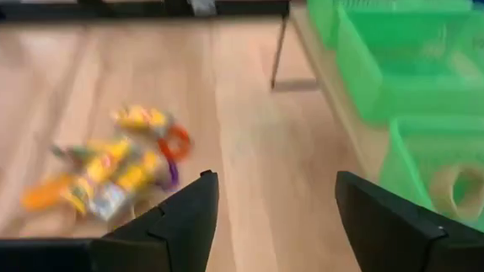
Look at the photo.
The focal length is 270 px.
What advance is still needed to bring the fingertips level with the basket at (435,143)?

3.1 inches or so.

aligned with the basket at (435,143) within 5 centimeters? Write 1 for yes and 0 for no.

0

